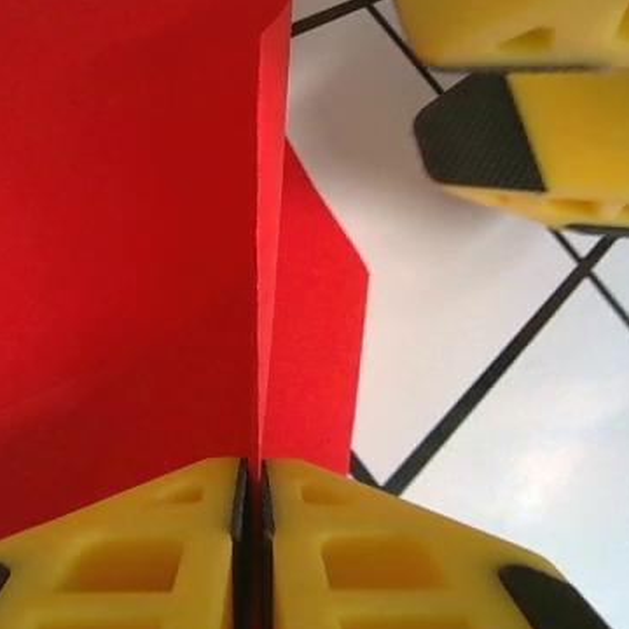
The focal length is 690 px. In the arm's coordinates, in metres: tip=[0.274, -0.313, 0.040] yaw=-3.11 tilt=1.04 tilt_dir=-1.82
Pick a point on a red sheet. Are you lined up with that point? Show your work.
Red sheet: pixel (44, 98)
Where the gripper would land if it went straight down: (176, 520)
Gap right in the image: about -0.035 m
Gap up in the image: about 0.079 m
Image right, in the arm's axes = (cos(yaw), sin(yaw)) = (cos(-3.11), sin(-3.11)) = (-1.000, -0.032)
Image up, in the arm's axes = (-sin(yaw), cos(yaw)) = (0.032, -1.000)
Move = gap right * image right + gap up * image up = -0.035 * (-1.000, -0.032) + 0.079 * (0.032, -1.000) = (0.038, -0.078) m
Target = tip + move = (0.274, -0.313) + (0.038, -0.078) = (0.312, -0.391) m
Length of the move = sqrt(0.038^2 + (-0.078)^2) = 0.087 m
Lined up (within 0.02 m)? 0.087 >= 0.02, so no
